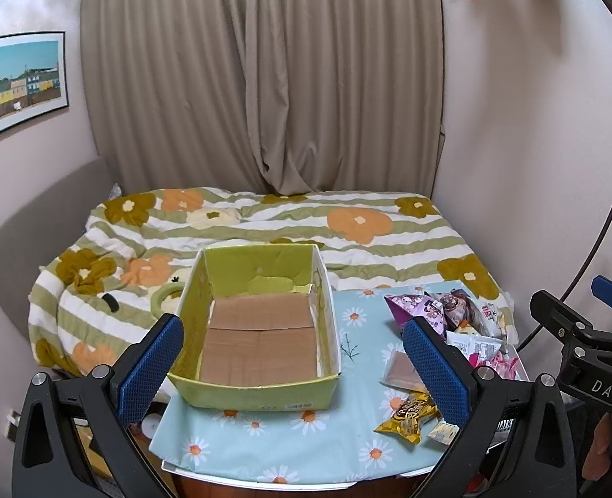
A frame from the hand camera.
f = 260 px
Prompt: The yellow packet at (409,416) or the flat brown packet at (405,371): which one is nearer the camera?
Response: the yellow packet

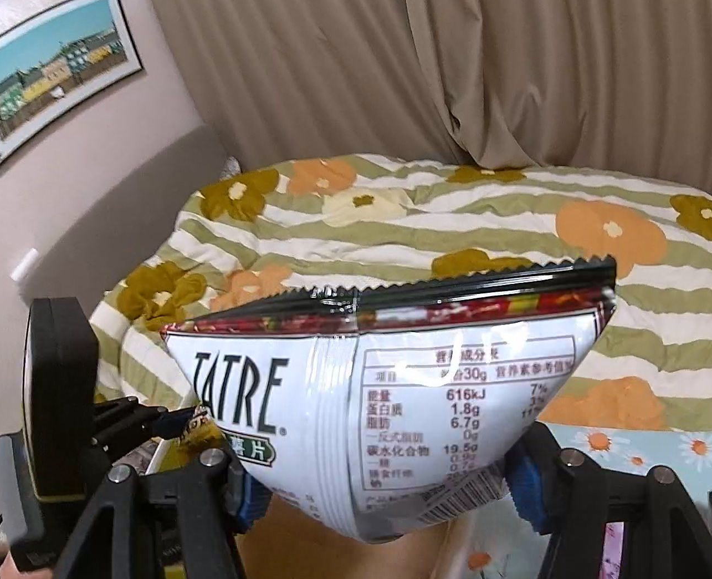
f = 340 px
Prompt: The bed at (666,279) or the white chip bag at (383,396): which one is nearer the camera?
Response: the white chip bag

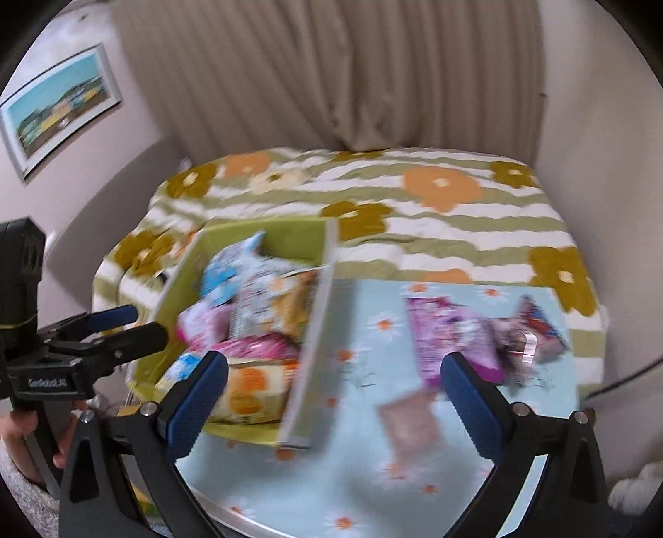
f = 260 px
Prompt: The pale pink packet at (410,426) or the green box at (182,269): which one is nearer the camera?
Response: the pale pink packet

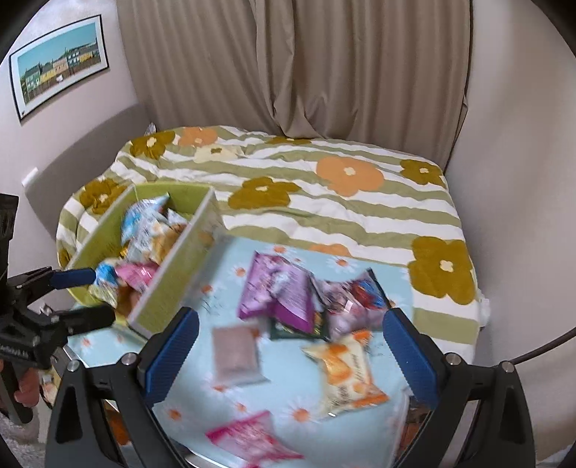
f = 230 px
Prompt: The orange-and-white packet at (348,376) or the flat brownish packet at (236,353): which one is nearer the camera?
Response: the orange-and-white packet

